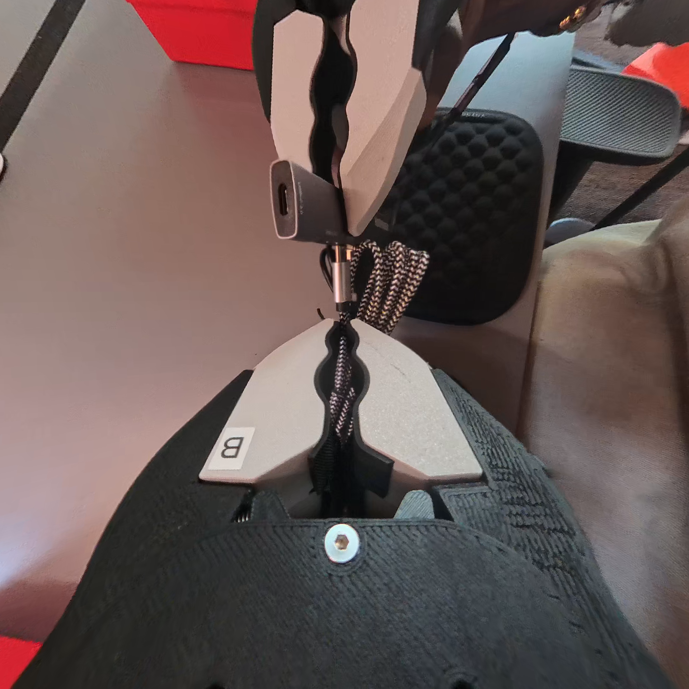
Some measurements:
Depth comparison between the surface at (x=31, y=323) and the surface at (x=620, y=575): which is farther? Of the two, the surface at (x=31, y=323) and the surface at (x=620, y=575), the farther is the surface at (x=31, y=323).
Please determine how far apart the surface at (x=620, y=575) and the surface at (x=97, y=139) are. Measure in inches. The distance separating the surface at (x=620, y=575) and the surface at (x=97, y=139) is roughly 22.1 inches.
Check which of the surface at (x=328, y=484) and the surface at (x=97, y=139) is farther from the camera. In this photo, of the surface at (x=328, y=484) and the surface at (x=97, y=139), the more distant one is the surface at (x=97, y=139).
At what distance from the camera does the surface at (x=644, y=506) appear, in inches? From the viewpoint of this photo, the surface at (x=644, y=506) is 6.3 inches away.
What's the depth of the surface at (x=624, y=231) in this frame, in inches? In camera coordinates, the surface at (x=624, y=231) has a depth of 9.5 inches.
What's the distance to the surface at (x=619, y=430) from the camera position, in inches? From the lens, the surface at (x=619, y=430) is about 6.8 inches away.
